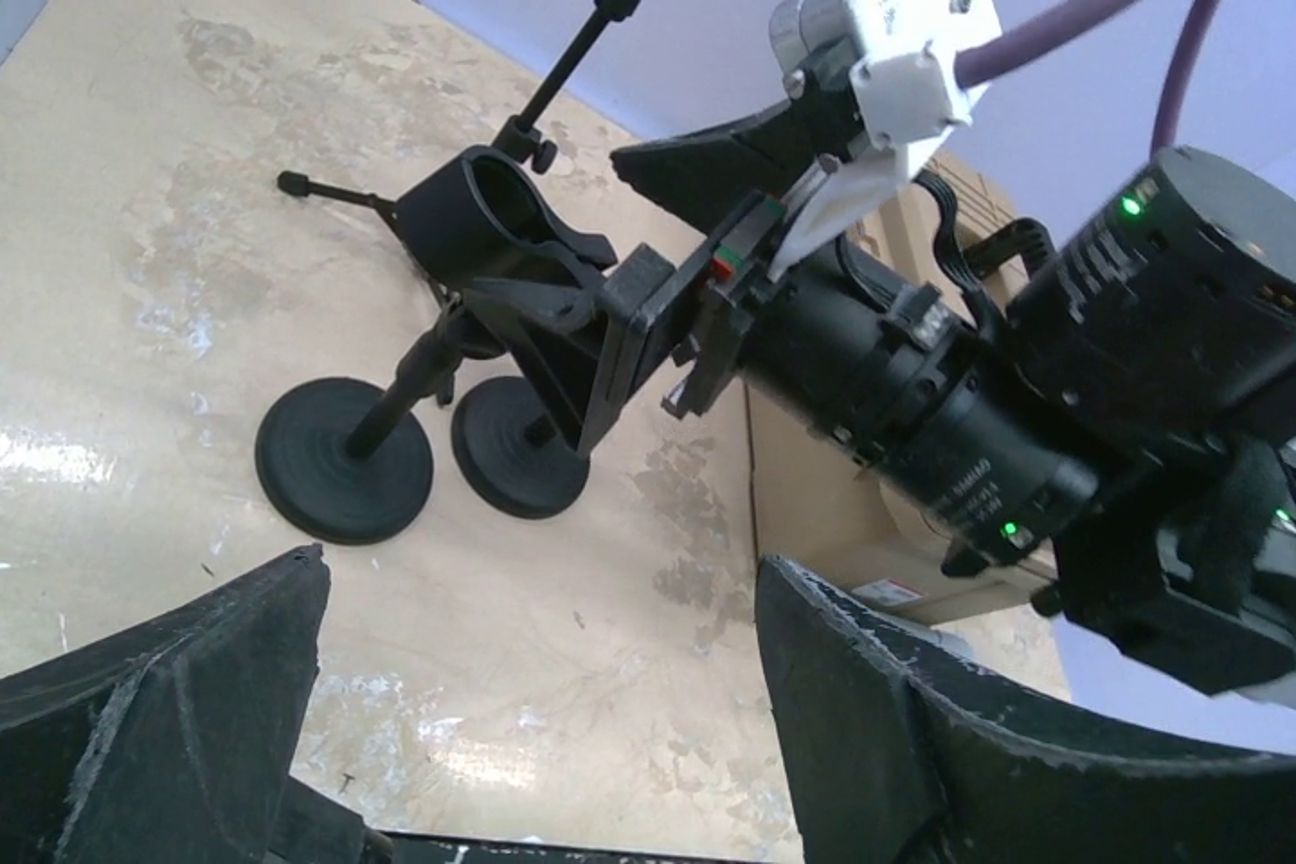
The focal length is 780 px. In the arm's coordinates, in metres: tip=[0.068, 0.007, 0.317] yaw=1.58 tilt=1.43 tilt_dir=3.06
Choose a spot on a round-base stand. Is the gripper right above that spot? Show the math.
Round-base stand: at (526, 476)
Going straight down, the gripper lands at: (213, 776)
Gap right in the picture ≈ 0.157 m
Gap up in the picture ≈ 0.208 m
Picture right, in the arm's axes = (cos(yaw), sin(yaw)) = (cos(1.58), sin(1.58)) = (-0.009, 1.000)
Picture up, in the arm's axes = (-sin(yaw), cos(yaw)) = (-1.000, -0.009)
Move = gap right × picture right + gap up × picture up = 0.157 × (-0.009, 1.000) + 0.208 × (-1.000, -0.009) = (-0.209, 0.155) m
Goal = tip + move = (0.068, 0.007) + (-0.209, 0.155) = (-0.141, 0.162) m
Distance to move = √((-0.209)² + 0.155²) = 0.260 m
Lined up (within 0.02 m)? 0.260 ≥ 0.02, so no
